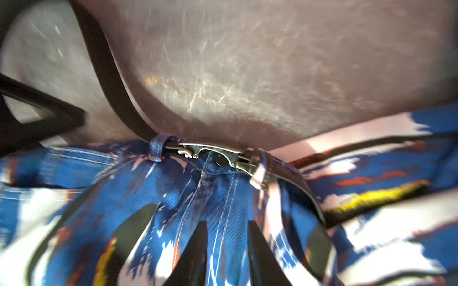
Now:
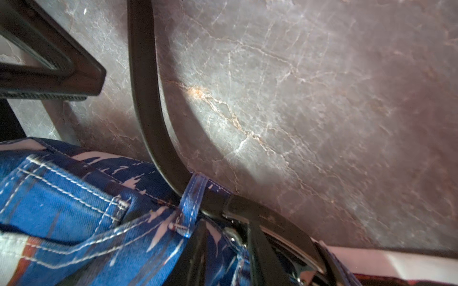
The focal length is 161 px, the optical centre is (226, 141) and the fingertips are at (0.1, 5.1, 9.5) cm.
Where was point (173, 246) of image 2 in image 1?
[149, 167]
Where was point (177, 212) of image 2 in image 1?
[149, 151]
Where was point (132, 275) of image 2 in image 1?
[127, 184]
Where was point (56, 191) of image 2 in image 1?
[74, 159]
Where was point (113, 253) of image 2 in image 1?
[112, 173]
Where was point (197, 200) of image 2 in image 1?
[160, 141]
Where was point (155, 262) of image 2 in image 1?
[140, 176]
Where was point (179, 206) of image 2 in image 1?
[150, 147]
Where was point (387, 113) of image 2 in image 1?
[278, 43]
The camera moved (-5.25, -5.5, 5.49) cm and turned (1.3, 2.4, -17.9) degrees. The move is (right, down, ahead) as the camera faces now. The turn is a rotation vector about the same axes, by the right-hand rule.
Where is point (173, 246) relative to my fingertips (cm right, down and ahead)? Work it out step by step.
In image 1: (149, 167)
Lens distortion: small
Corrected for the turn = (149, 167) rotated by (-1.3, -2.4, 17.9) degrees = (135, 145)
Parallax in y = 145 - 246 = -101 px
Pixels from centre = 145 - 141 = 4 px
Depth = (focal length · move down - pixels from centre · move ahead) / parallax = (161 · (-5.5) - 4 · 5.49) / (-101) = (-885.5 - 21.96) / (-101) = -907.46 / (-101) = 9.0 cm
Right of the camera ≈ -2.9 cm
Down from the camera ≈ 5.5 cm
From the fingertips = (right, down, depth) - fingertips = (-2.9, 5.5, 9.0) - (0.1, 5.1, 9.5) = (-3.0, 0.4, -0.5) cm
Would closing now pinch that exact spot? maybe
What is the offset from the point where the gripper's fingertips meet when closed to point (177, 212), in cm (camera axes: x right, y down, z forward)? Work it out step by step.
In image 1: (149, 151)
Lens distortion: small
Corrected for the turn = (149, 151) rotated by (-1.3, -2.4, 17.9) degrees = (141, 129)
Parallax in y = 129 - 212 = -83 px
Pixels from centre = 129 - 141 = -12 px
Depth = (focal length · move down - pixels from centre · move ahead) / parallax = (161 · (-5.5) - (-12) · 5.49) / (-83) = (-885.5 - (-65.88)) / (-83) = -819.62 / (-83) = 9.9 cm
Right of the camera ≈ -3.0 cm
Down from the camera ≈ 4.1 cm
From the fingertips = (right, down, depth) - fingertips = (-3.0, 4.1, 9.9) - (0.1, 5.1, 9.5) = (-3.1, -1.0, 0.4) cm
Would closing now pinch that exact spot? maybe
